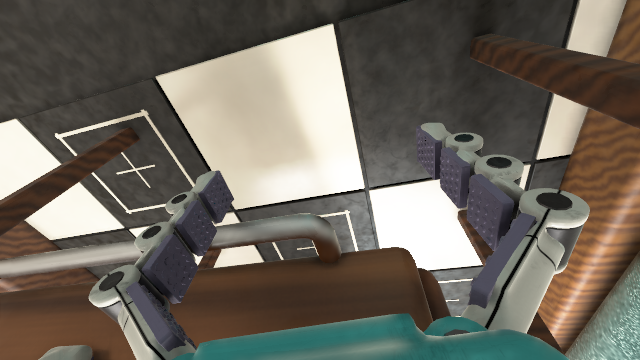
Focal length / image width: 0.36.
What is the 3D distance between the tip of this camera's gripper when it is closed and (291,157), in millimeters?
723

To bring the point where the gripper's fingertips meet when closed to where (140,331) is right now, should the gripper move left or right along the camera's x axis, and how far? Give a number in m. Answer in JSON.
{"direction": "left", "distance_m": 0.048}

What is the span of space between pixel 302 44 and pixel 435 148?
647mm

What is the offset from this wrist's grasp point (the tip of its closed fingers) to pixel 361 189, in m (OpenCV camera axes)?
(0.160, 0.045, 0.796)

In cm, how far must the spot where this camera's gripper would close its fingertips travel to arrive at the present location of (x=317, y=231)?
4.0

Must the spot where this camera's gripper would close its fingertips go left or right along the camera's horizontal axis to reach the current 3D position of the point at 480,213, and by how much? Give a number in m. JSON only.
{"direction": "right", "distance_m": 0.060}

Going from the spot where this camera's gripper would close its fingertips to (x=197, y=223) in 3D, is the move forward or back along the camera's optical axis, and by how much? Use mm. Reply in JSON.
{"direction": "back", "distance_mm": 29}

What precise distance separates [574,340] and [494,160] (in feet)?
5.260

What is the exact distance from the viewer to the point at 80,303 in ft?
0.640

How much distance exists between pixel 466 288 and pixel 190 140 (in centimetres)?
142.4

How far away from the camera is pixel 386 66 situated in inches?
26.62

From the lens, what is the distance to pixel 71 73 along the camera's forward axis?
75.4cm

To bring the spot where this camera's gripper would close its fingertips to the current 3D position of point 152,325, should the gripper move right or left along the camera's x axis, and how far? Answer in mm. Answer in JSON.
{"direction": "left", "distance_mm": 45}

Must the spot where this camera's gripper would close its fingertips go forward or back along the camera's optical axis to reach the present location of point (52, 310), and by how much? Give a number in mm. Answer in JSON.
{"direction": "forward", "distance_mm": 47}

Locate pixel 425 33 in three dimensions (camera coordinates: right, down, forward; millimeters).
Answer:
(267, -371, 627)

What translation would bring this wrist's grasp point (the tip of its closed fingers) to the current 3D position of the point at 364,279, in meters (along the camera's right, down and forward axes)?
(0.028, 0.069, 0.001)

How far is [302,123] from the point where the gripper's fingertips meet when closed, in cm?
66.2

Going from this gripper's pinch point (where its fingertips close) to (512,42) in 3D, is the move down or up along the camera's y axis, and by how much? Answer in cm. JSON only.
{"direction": "up", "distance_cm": 27.6}

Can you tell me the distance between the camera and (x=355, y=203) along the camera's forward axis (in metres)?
0.967

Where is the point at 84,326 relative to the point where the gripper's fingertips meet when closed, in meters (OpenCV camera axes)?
(-0.166, 0.113, 0.026)
